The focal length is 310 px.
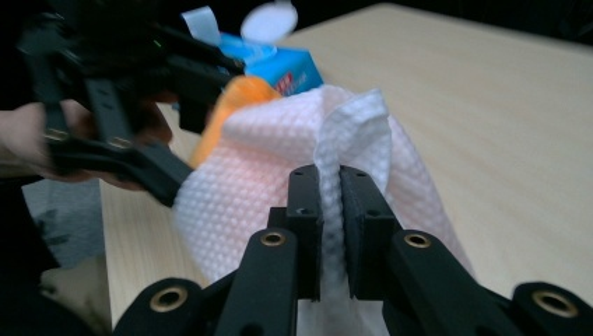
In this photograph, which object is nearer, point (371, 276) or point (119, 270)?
point (371, 276)

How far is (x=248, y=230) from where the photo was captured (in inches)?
4.11

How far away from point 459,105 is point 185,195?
1.094ft

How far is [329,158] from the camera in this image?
99 mm

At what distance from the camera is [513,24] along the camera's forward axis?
4.434 ft

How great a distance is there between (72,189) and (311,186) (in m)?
1.719

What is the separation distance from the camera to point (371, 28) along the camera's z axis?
21.93 inches

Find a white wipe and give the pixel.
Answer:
(280, 203)

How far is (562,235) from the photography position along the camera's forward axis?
0.211m

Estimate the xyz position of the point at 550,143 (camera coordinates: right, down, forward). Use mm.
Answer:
(234, -23, 278)

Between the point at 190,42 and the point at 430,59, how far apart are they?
0.366 meters

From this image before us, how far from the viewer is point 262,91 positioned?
0.459 ft

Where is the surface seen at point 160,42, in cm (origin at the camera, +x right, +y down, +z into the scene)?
(-7.9, -7.3, 17.6)

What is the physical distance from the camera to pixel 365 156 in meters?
0.111

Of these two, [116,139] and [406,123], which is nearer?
[116,139]

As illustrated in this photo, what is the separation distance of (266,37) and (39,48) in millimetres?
279

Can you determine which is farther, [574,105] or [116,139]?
[574,105]

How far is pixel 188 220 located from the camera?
0.346ft
